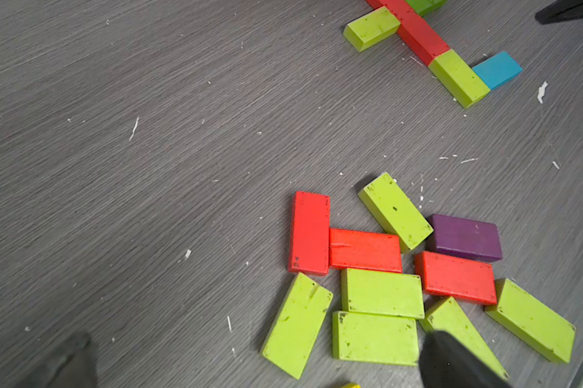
[INFO] the lime green block seen at (519, 310) lateral position vs fingertips: Right 0.205 meters.
[INFO] sideways alignment to the red block seen at (309, 244): Right 0.043 meters.
[INFO] gripper advance needed to reach the red block seen at (309, 244): 0.153 meters.
